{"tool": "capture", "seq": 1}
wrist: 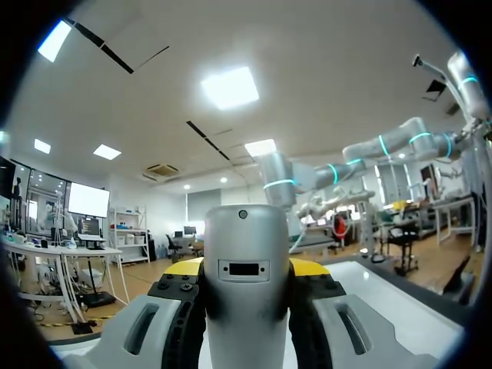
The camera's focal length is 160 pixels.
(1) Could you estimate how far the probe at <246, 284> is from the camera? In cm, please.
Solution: 7.2 cm
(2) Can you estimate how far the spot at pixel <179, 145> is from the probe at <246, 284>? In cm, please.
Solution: 336.0 cm
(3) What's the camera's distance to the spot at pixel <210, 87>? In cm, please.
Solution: 164.6 cm
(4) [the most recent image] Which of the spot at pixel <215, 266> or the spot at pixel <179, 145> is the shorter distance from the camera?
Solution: the spot at pixel <215, 266>
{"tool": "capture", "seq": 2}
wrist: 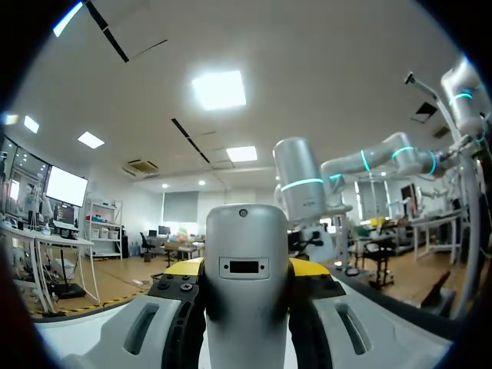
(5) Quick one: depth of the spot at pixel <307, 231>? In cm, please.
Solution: 31.1 cm
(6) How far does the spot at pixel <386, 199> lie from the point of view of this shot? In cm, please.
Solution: 363.6 cm
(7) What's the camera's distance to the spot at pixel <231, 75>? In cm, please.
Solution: 151.1 cm
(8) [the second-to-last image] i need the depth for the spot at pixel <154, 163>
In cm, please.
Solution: 348.9 cm
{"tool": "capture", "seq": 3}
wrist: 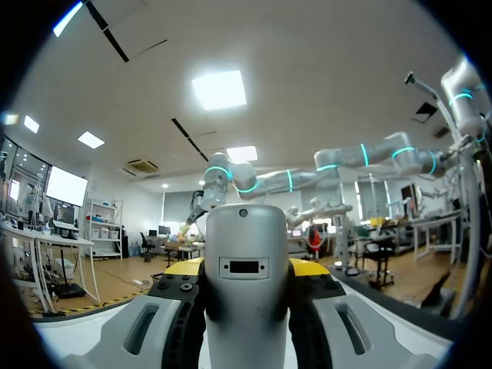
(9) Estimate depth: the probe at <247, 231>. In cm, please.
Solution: 8.0 cm
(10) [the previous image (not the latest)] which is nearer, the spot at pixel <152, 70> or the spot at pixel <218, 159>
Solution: the spot at pixel <152, 70>
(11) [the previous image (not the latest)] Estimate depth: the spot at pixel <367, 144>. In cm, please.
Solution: 291.1 cm
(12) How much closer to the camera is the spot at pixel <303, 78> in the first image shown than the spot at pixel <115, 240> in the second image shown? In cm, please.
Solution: 152.3 cm
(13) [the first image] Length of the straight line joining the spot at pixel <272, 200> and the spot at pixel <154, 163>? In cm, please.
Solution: 390.5 cm
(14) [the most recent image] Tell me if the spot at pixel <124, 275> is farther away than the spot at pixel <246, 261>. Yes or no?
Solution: yes
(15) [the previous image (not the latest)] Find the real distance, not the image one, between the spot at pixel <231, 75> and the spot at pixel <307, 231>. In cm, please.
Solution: 185.9 cm
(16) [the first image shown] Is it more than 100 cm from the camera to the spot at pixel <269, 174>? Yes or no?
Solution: no
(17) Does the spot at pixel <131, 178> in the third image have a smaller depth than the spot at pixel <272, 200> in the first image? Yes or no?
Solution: no
